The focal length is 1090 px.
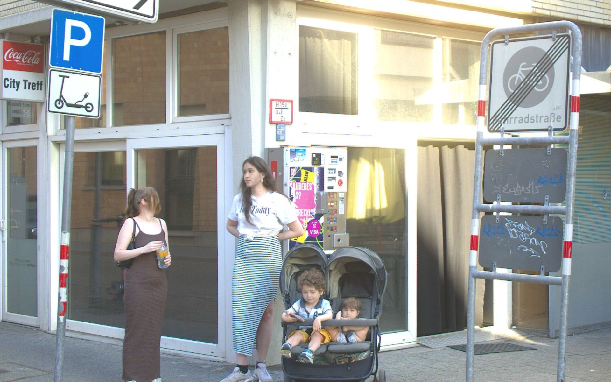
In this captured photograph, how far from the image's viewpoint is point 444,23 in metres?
10.1

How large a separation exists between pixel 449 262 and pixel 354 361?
3.77 meters

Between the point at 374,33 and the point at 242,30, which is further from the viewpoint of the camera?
the point at 374,33

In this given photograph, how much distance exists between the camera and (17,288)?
12.1 m

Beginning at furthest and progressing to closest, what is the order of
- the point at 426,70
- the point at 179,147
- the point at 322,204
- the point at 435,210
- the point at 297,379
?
1. the point at 426,70
2. the point at 435,210
3. the point at 179,147
4. the point at 322,204
5. the point at 297,379

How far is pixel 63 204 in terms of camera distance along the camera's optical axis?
11.3 meters

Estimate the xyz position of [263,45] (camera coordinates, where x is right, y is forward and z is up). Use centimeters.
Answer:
(-32, 892, 115)

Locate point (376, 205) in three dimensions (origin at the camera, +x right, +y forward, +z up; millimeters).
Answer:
(926, 13777, -232)

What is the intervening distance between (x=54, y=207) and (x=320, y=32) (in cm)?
361

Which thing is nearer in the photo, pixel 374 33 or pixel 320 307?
pixel 320 307

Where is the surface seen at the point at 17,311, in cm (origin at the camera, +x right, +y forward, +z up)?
(-317, 1207, -136)

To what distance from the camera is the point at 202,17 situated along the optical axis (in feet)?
31.6

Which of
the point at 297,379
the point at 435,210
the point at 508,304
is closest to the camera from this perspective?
the point at 297,379

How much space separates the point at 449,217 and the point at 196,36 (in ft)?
10.1

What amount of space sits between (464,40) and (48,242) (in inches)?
187

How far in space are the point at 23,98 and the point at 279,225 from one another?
4.00 metres

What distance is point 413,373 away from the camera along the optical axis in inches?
364

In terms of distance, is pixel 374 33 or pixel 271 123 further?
pixel 374 33

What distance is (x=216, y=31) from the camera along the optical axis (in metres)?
9.64

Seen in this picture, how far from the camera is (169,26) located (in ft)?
33.1

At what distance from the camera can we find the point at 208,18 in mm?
9694

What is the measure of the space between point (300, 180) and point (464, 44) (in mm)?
2954

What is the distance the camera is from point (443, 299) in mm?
10650
